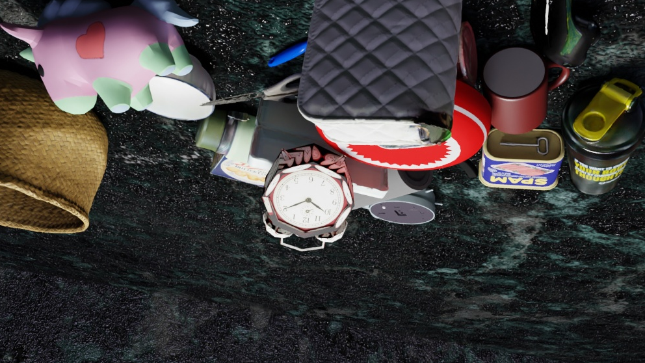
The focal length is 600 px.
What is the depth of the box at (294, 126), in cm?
83.9
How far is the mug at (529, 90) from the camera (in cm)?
70.3
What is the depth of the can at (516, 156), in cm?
88.0
